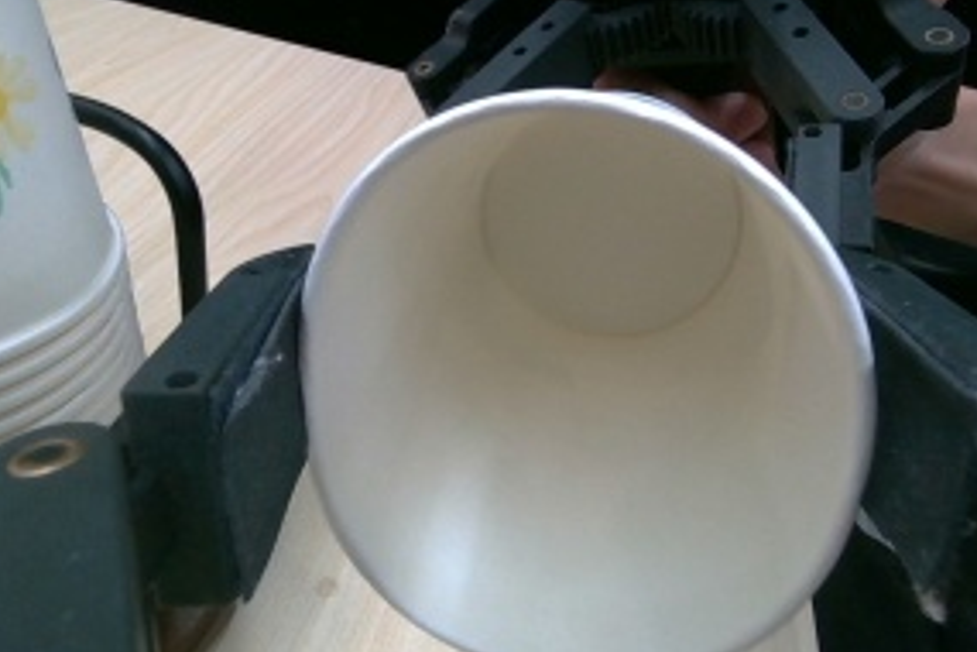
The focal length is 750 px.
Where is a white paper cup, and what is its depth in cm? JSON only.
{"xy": [591, 410], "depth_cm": 12.2}
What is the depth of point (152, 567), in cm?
6.9
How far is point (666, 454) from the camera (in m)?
0.106
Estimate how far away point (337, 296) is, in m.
0.088
